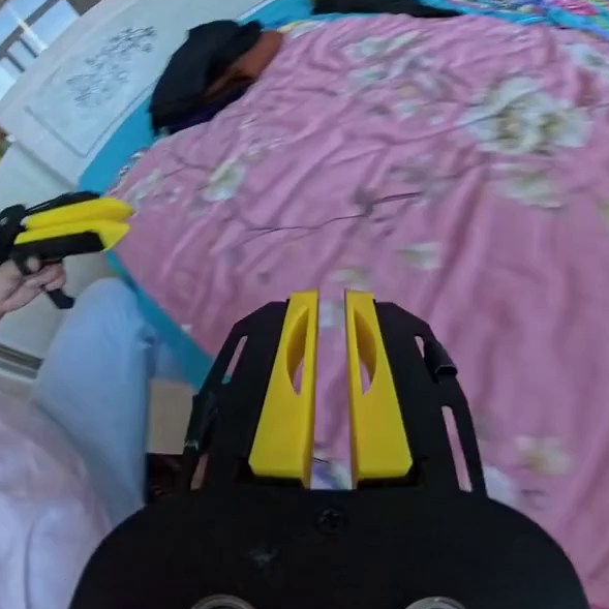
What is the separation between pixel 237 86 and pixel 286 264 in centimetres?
51.4

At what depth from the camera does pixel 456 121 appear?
292 millimetres

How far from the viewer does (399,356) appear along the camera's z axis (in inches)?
3.31

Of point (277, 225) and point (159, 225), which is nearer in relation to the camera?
point (277, 225)

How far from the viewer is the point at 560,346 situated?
0.544 ft

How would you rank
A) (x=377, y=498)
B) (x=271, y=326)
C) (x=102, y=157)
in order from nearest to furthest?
(x=377, y=498) < (x=271, y=326) < (x=102, y=157)

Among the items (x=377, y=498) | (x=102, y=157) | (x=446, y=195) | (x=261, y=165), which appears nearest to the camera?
(x=377, y=498)

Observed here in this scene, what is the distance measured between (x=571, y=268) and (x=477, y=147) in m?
0.18

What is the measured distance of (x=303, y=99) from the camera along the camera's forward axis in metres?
0.43

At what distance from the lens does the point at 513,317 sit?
0.630 feet

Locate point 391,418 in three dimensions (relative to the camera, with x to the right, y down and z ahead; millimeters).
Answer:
(21, 29, 68)

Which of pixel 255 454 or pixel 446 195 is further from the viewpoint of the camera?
pixel 446 195

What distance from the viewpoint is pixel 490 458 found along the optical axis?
165 mm

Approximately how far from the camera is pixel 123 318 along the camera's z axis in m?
0.51

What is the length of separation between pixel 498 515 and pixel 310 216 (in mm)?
319

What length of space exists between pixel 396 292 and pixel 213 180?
1.152ft

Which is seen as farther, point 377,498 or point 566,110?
point 566,110

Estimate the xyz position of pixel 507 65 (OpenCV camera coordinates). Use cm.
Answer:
(30.3, -36.8, 28.1)

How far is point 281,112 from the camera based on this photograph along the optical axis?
0.44 metres

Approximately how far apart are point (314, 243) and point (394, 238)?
8.6 cm

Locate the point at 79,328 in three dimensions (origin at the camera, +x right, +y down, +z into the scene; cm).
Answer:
(-41.2, 4.6, 44.3)

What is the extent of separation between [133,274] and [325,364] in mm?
403

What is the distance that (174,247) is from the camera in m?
0.42
